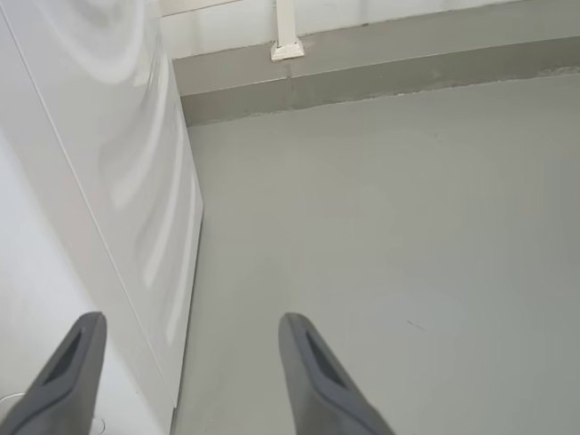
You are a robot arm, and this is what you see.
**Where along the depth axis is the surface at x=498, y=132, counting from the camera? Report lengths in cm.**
84.4 centimeters.

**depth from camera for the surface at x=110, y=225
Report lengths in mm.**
300 millimeters.

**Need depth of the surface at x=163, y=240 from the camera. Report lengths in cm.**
43.8 centimeters.

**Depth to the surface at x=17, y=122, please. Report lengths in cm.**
19.6 centimeters.

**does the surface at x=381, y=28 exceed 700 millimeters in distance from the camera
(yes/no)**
Yes.

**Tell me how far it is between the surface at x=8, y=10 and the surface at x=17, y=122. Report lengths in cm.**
5.5 centimeters.

